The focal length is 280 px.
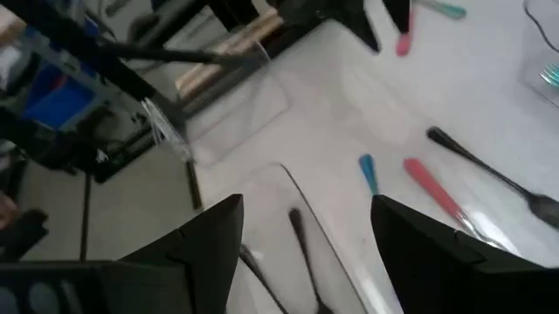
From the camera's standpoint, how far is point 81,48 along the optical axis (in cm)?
47.9

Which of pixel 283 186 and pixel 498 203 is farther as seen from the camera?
pixel 283 186

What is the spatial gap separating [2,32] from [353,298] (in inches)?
91.14

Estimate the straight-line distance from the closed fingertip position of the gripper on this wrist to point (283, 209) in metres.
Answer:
0.35

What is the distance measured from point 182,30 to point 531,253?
0.99 m

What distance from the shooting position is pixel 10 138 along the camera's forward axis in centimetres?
56.6

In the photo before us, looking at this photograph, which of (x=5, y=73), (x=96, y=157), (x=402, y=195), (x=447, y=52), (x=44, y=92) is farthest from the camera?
(x=5, y=73)

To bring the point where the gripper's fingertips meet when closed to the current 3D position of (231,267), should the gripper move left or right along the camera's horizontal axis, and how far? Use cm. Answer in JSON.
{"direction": "left", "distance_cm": 2.7}

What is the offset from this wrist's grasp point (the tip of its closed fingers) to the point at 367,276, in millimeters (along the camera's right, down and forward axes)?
(97, 130, 249)

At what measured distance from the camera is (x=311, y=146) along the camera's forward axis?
487mm

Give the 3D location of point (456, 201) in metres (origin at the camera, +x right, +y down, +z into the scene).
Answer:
(0.216, 0.054, 0.351)

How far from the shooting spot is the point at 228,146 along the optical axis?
1.887ft

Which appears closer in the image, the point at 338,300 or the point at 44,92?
the point at 338,300

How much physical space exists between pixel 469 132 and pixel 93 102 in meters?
2.50

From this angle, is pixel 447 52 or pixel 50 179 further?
pixel 50 179

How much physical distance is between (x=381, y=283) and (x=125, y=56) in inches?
22.31

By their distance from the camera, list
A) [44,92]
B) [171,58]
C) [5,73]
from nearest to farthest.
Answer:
[171,58], [44,92], [5,73]

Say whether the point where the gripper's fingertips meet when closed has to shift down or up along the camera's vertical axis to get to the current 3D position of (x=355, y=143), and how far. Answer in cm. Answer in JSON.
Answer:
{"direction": "up", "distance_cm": 4.3}

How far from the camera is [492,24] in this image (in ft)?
1.44

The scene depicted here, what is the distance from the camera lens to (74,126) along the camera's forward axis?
7.284 feet

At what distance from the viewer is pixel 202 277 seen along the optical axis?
6.8 cm

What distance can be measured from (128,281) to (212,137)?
0.59m

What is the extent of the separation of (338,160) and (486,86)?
9.15 inches

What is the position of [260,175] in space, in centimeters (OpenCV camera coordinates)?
(-3.9, 3.0, 50.7)

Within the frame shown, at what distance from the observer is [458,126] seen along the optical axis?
391 mm

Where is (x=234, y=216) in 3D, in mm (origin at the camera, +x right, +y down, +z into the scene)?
(-16, 19, 93)

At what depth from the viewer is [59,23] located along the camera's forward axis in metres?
0.44
